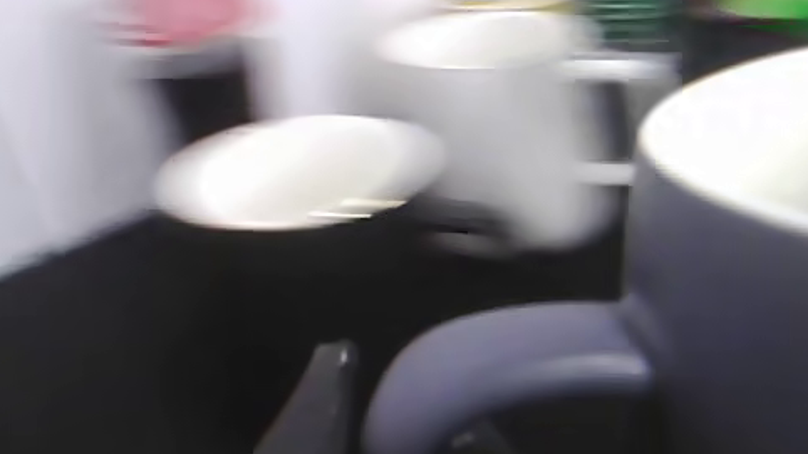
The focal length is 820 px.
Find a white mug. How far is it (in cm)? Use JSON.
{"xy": [492, 79], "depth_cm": 31.9}
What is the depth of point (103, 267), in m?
0.383
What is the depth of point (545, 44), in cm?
35.9
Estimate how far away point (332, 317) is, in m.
0.234
